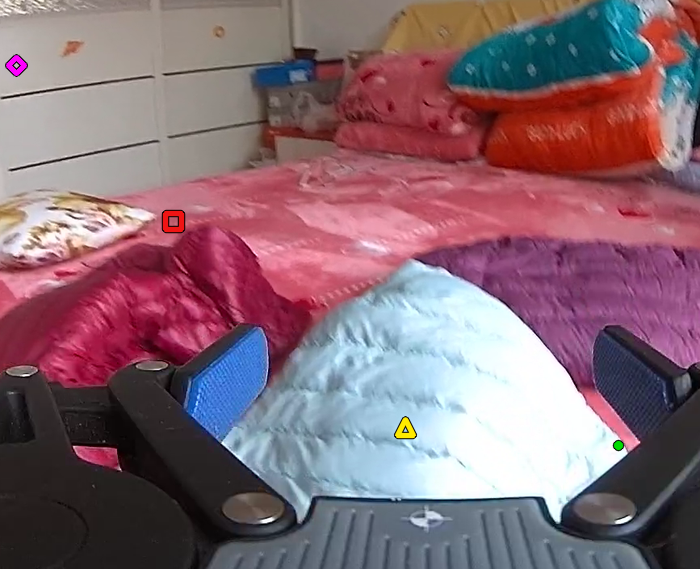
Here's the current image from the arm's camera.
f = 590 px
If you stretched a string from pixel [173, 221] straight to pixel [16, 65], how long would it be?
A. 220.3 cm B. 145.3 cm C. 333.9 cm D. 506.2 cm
B
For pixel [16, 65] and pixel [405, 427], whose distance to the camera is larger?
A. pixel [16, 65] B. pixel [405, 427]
A
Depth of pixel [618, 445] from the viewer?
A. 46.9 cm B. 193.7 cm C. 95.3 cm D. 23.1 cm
A
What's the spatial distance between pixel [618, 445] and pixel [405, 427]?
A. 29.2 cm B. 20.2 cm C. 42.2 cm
B
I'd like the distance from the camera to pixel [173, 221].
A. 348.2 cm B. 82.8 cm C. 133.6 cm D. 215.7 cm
C
